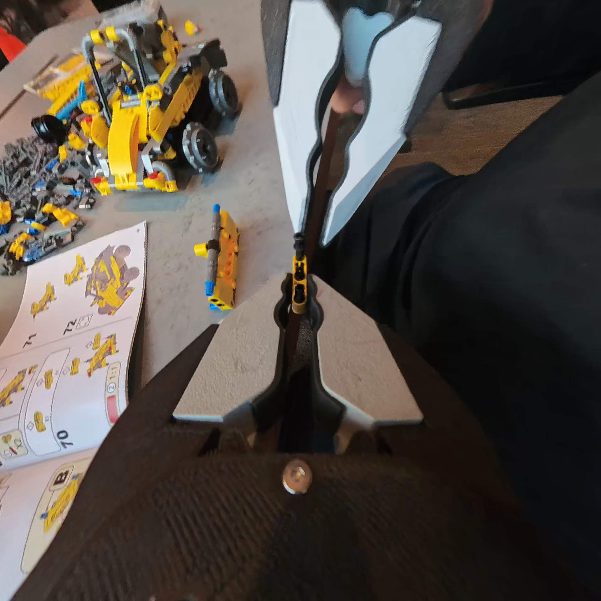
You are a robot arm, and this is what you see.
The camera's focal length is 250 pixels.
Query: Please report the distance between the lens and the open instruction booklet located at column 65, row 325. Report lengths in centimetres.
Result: The camera sees the open instruction booklet located at column 65, row 325 at a depth of 20.1 centimetres.
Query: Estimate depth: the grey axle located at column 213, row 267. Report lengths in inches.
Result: Measured from the camera, the grey axle located at column 213, row 267 is 6.3 inches away.
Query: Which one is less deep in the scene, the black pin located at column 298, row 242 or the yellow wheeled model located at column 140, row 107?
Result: Depth-wise, of the black pin located at column 298, row 242 and the yellow wheeled model located at column 140, row 107, the nearer is the black pin.
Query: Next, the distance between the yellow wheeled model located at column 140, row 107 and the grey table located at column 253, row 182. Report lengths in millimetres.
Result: distance from the yellow wheeled model located at column 140, row 107 to the grey table located at column 253, row 182 is roughly 115 millimetres
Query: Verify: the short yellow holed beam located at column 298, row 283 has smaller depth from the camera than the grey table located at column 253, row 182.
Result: Yep
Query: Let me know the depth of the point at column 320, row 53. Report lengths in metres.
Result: The range from the camera to the point at column 320, row 53 is 0.115 metres.
